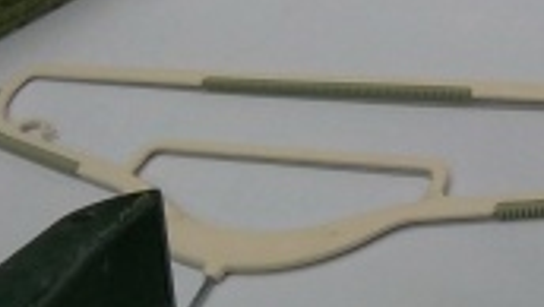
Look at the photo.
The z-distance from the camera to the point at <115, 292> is 0.081 m.
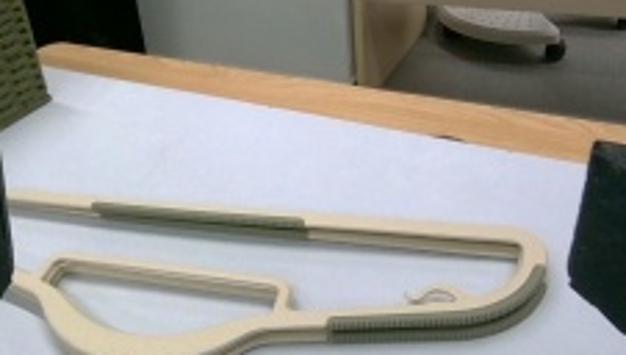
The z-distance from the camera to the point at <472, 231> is 0.372 m.
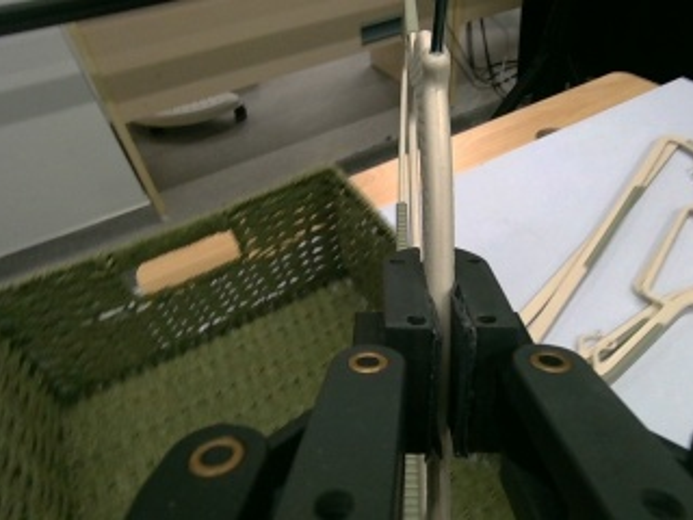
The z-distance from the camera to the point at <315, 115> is 1.927 m.
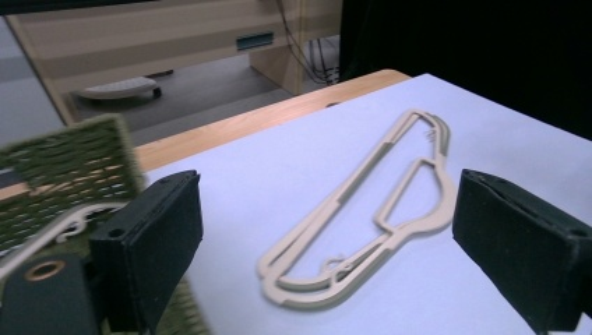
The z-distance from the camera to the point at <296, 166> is 0.420 m.
